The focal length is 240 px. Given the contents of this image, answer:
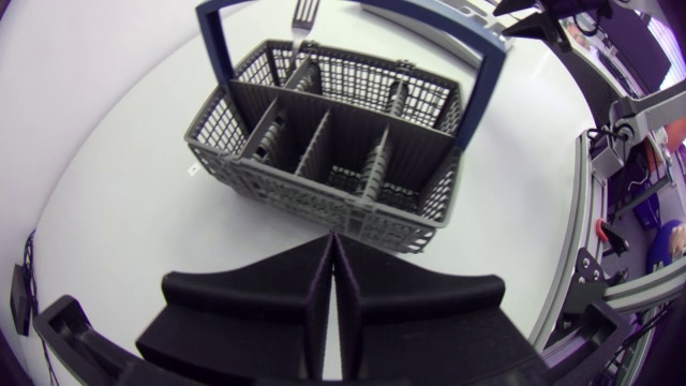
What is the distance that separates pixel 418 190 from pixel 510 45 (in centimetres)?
50.2

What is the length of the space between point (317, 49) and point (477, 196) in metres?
0.260

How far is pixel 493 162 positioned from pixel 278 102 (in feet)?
0.972

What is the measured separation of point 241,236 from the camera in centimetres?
26.1

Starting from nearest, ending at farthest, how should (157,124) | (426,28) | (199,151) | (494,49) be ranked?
(494,49), (199,151), (157,124), (426,28)

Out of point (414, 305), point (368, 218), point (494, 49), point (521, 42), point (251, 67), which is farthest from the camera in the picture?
point (521, 42)

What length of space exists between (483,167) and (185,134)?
35.6cm

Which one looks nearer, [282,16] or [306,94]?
[306,94]

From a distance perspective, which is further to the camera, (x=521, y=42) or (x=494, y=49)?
(x=521, y=42)

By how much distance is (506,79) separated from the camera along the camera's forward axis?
14.90 inches

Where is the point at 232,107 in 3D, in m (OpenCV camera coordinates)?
(-0.104, -0.069, 0.229)

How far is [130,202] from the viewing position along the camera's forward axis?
28.1cm

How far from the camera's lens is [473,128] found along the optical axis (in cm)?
14.6

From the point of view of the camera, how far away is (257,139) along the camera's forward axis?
198mm

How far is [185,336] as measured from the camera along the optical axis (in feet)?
0.099

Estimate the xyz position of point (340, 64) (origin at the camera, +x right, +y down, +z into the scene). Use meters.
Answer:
(0.008, -0.118, 0.241)

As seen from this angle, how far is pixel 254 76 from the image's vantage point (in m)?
0.247

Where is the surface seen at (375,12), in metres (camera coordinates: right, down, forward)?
(0.099, -0.376, 0.466)

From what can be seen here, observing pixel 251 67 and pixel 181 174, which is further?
pixel 181 174

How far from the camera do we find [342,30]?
0.441 metres

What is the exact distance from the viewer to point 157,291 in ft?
0.740

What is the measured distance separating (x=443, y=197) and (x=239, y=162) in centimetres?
15.5

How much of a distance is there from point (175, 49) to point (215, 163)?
51.7 centimetres
